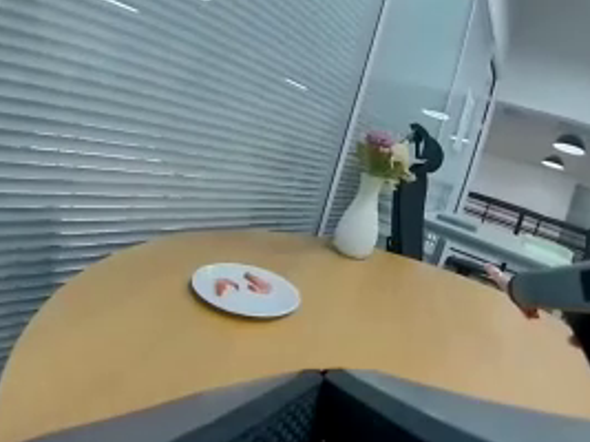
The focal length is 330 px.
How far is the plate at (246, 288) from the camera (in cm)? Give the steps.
True size ≈ 16.5 cm
Edges: (190, 282), (299, 300)
Apparent size = √((299 − 190)² + (300 − 282)²) = 110 px
Distance = focal length × true size ÷ apparent size = 330 × 16.5 ÷ 110 = 49.5 cm
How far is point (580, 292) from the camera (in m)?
0.169
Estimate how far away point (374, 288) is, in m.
0.690
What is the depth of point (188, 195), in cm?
65.9
